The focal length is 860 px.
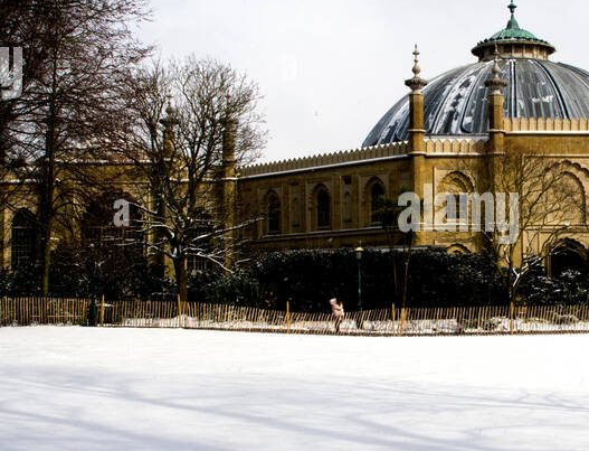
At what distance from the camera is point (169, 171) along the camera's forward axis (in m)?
37.3

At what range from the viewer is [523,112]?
5255 cm

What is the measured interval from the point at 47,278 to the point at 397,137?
27.3 metres

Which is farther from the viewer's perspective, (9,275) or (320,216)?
(320,216)

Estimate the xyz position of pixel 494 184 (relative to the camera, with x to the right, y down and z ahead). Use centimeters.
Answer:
(1011, -212, 4276)

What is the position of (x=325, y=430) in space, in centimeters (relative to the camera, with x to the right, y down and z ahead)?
(33, 211, 890)

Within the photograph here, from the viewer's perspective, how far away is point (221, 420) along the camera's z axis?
9.71 meters

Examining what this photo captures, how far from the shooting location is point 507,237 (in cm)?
3965

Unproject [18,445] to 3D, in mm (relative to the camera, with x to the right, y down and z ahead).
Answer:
(-2460, 2023, 8387)

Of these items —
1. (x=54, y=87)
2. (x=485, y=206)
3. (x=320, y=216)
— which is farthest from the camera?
(x=320, y=216)

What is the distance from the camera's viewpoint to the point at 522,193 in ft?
131

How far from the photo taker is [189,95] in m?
39.2

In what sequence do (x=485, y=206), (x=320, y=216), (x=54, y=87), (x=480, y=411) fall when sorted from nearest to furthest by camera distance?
1. (x=480, y=411)
2. (x=54, y=87)
3. (x=485, y=206)
4. (x=320, y=216)

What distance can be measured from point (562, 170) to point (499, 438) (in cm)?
3892

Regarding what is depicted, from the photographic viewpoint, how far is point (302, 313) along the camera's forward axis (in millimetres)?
31513

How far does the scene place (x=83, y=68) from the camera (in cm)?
2881

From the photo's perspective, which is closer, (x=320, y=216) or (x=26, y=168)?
(x=26, y=168)

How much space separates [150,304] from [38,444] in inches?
917

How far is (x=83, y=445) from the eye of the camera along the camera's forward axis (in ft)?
27.4

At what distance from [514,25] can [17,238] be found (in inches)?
1458

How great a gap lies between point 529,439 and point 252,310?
22.9m

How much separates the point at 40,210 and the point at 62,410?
21487 millimetres
